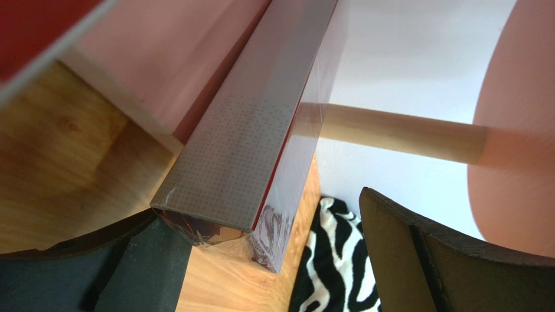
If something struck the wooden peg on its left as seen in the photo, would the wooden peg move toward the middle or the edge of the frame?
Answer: the edge
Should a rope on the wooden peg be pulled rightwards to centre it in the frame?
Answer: no
